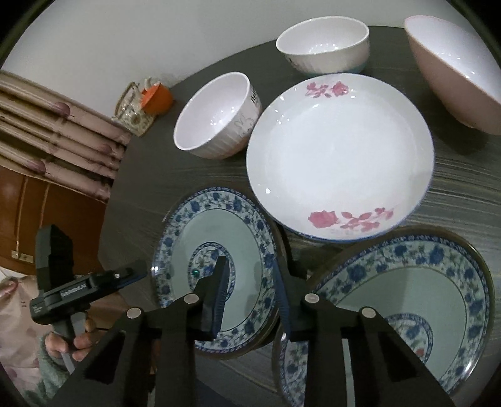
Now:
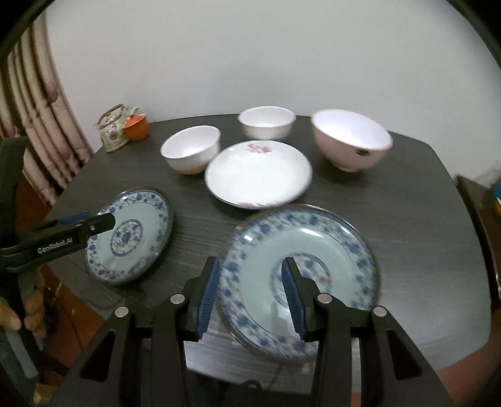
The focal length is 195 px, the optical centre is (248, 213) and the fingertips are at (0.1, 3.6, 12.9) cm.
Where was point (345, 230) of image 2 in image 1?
[474, 275]
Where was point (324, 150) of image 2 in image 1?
[440, 88]
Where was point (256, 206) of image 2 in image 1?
[345, 227]
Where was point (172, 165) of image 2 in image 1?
[198, 154]
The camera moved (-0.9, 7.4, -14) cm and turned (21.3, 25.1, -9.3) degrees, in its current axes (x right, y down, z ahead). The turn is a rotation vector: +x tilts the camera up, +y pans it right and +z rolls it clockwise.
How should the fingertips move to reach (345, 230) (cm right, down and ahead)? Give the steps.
Same point in image 1: (474, 275)
Lens distortion: too large to triangulate
Depth by eye ≈ 23.1 cm
Right of the camera ≈ 12.6 cm
Down from the camera ≈ 2.2 cm
From the fingertips = (right, down, depth) - fingertips = (12.6, 2.2, 23.1) - (0.1, 3.6, 12.9) = (12.5, -1.4, 10.2) cm
Would closing now pinch that exact spot? no
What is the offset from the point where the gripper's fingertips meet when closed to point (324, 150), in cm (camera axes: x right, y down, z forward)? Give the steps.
Same point in image 1: (440, 88)
Lens distortion: too large to triangulate
Depth by eye ≈ 28.8 cm
Right of the camera ≈ 12.5 cm
Down from the camera ≈ -10.3 cm
From the fingertips = (right, down, depth) - fingertips = (12.5, -10.3, 28.8) - (0.1, 3.6, 12.9) = (12.4, -13.9, 15.9) cm
Would closing now pinch that exact spot? no
